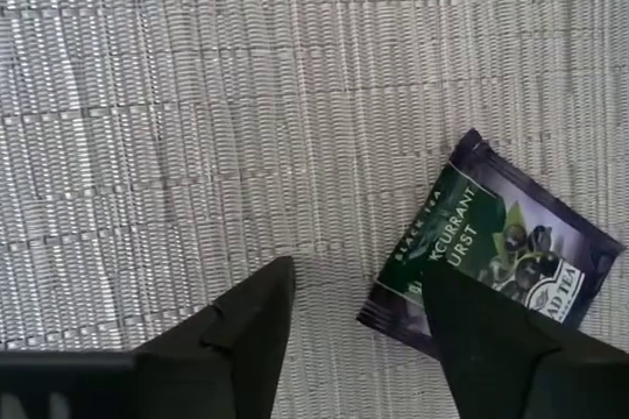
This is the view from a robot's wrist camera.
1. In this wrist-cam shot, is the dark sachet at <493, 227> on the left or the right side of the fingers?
right
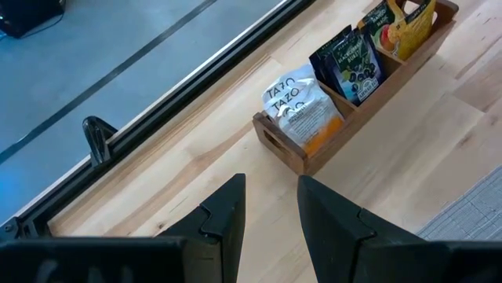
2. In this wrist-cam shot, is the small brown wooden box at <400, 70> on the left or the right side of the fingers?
right
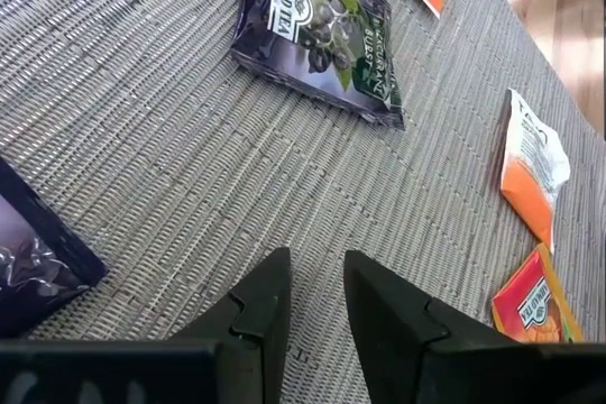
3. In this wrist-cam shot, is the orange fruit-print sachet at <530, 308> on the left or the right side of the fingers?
right
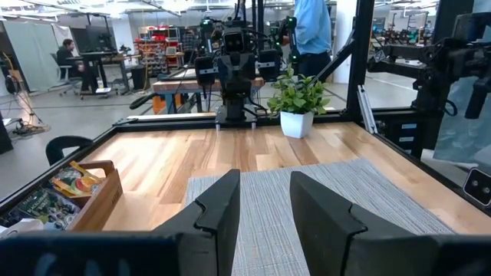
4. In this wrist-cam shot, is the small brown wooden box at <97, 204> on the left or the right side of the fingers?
left
